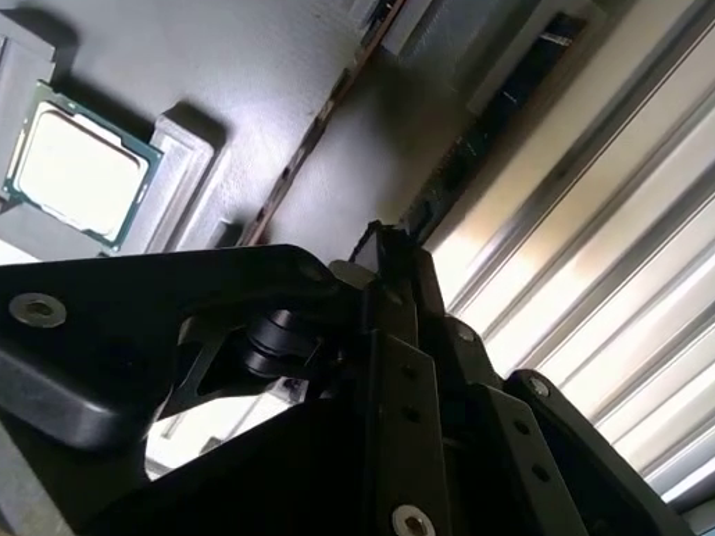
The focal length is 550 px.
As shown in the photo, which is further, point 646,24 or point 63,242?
point 63,242

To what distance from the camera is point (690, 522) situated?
8.84 inches

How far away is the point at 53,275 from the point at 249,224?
10.3 centimetres

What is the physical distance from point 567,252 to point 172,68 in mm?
137

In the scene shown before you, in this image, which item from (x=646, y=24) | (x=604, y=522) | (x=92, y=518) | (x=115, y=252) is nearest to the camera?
(x=92, y=518)

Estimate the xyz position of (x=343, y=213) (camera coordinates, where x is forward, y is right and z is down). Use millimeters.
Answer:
(179, -4, -18)

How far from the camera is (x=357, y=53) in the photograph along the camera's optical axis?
0.16 meters

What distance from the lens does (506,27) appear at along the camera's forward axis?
0.15 metres

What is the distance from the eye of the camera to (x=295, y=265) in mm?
107

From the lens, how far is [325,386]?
4.11 inches

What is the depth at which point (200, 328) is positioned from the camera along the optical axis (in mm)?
90

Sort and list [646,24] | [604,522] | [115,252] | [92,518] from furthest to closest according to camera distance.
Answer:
[115,252] → [646,24] → [604,522] → [92,518]

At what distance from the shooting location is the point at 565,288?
19.1 centimetres

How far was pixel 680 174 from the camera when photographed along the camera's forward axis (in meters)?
0.17

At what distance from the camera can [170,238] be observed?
0.585 ft

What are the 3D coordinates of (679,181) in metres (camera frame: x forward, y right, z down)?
(0.172, 0.103, -0.028)

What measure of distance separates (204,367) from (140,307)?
19mm

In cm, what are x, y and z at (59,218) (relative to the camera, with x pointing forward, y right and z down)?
(17.1, -9.2, -1.5)

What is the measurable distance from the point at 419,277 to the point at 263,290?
0.05m

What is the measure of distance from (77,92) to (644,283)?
0.19 meters

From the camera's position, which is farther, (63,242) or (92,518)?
(63,242)

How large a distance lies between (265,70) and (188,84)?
0.02 meters

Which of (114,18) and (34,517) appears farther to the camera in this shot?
(114,18)
